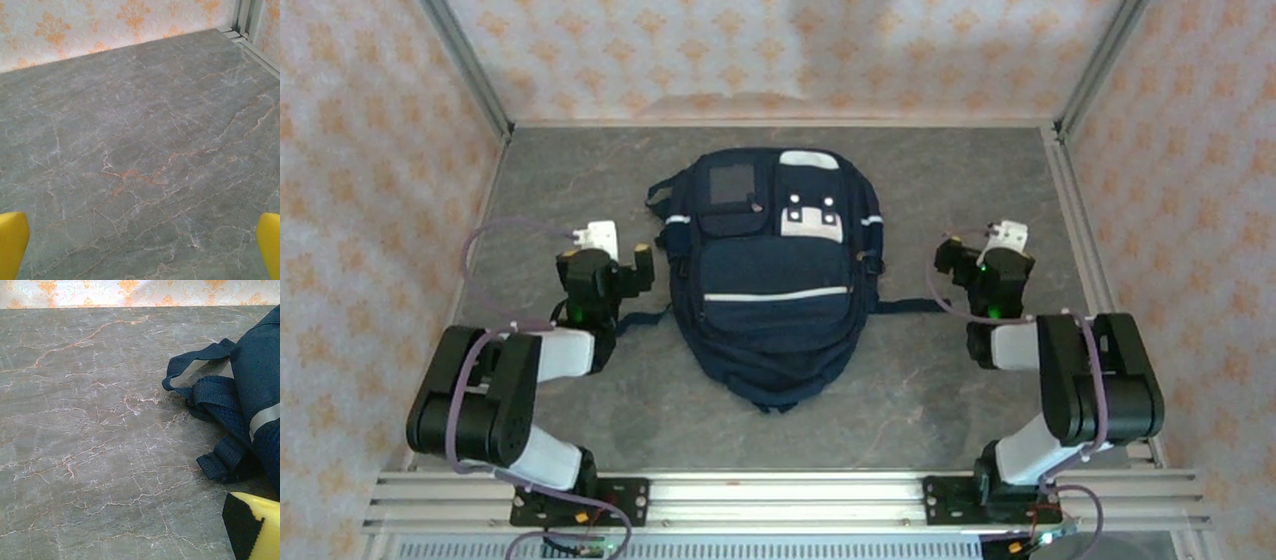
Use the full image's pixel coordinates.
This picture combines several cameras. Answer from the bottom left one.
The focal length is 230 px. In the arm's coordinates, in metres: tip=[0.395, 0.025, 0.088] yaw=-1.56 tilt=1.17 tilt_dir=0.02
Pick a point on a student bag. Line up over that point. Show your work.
Student bag: at (273, 379)
Where the gripper would land: (115, 549)
Gap right in the picture ≈ 0.109 m
Gap up in the picture ≈ 0.085 m
Picture right, in the arm's axes = (cos(yaw), sin(yaw)) = (cos(-1.56), sin(-1.56)) = (0.011, -1.000)
Picture up, in the arm's axes = (-sin(yaw), cos(yaw)) = (1.000, 0.011)
Move = gap right · picture right + gap up · picture up = 0.109 · (0.011, -1.000) + 0.085 · (1.000, 0.011) = (0.086, -0.108) m
Target = tip + move = (0.395, 0.025) + (0.086, -0.108) = (0.481, -0.083) m
Length of the move = √(0.086² + (-0.108)²) = 0.138 m
Lined up before moving (within 0.02 m)? 0.138 ≥ 0.02, so no
